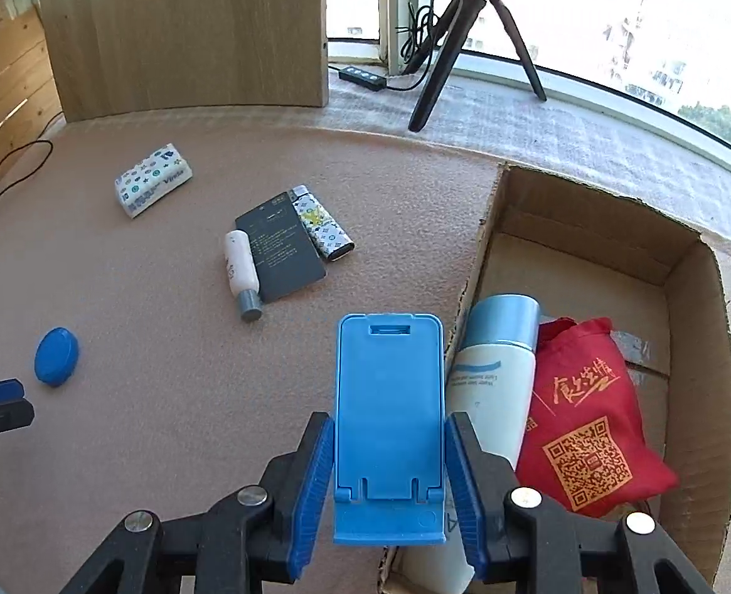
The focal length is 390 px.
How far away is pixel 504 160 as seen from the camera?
1.085 ft

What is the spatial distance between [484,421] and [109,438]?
0.243m

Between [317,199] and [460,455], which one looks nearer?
[460,455]

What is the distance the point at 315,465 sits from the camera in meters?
0.088

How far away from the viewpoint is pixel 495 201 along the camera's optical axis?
0.229 metres

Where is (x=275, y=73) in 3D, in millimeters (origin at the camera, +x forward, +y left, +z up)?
(384, 105, 258)

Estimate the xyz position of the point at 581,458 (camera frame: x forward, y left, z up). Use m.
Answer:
(0.142, -0.095, -0.071)

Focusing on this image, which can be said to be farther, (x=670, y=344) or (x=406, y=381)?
(x=670, y=344)

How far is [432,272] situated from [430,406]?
167 millimetres

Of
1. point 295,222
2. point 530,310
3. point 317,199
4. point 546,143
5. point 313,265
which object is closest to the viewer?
point 530,310

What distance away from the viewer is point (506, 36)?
15.78 inches

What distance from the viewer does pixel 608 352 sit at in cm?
17.6

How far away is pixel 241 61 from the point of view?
382mm

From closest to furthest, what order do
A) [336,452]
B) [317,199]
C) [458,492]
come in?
[458,492], [336,452], [317,199]

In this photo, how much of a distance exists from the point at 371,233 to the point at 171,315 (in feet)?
0.535

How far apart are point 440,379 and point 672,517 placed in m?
0.186

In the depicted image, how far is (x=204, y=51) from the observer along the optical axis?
14.92 inches

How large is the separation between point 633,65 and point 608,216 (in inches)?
13.30

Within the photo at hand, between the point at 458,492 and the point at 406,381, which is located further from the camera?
the point at 406,381

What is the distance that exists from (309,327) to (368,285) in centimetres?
4.9

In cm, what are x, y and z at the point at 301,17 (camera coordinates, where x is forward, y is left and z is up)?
(32.7, 7.1, 29.6)

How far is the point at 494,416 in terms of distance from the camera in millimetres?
153

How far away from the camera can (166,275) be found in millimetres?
285
